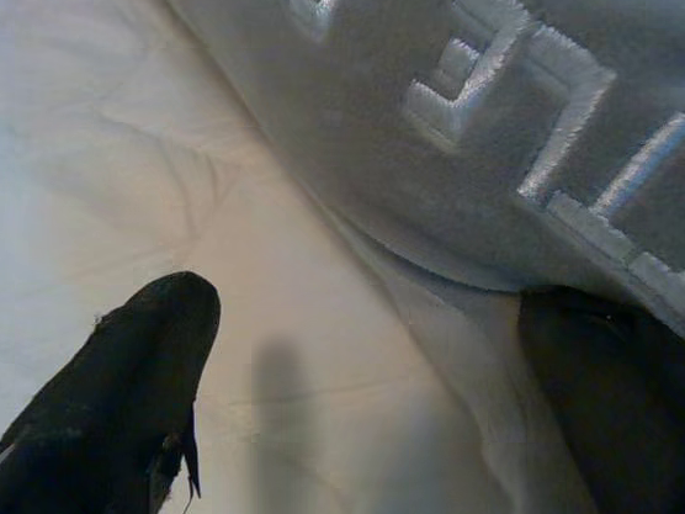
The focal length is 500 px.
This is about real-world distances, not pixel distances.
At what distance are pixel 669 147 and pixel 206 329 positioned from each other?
0.253 ft

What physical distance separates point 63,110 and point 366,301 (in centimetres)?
18.6

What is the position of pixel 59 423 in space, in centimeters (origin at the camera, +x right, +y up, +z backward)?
(-3.3, -1.9, -5.8)

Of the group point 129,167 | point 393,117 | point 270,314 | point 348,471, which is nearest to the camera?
point 393,117

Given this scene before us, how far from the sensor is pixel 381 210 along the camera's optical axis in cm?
10.9

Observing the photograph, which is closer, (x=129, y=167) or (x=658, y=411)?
(x=658, y=411)

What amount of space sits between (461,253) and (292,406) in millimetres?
85

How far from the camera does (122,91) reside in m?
0.245

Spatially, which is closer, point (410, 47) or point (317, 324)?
point (410, 47)

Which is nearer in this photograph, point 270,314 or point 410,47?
point 410,47

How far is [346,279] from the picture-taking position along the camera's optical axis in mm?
172

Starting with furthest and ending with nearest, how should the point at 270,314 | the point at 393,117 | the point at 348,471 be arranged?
the point at 270,314 > the point at 348,471 > the point at 393,117

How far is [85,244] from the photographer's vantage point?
8.01 inches

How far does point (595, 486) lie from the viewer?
0.076m

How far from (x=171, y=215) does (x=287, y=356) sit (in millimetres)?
81

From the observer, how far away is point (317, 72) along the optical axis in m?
0.094

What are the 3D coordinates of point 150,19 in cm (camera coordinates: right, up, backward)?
(-10.2, 12.6, -26.9)

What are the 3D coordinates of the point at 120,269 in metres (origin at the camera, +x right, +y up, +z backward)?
(-0.086, -0.005, -0.195)

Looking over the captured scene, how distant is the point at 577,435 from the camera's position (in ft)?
0.264

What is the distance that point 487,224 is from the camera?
3.48 inches

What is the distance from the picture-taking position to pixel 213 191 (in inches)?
8.10

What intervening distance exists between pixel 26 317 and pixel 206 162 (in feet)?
0.303

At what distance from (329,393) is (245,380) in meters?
0.029
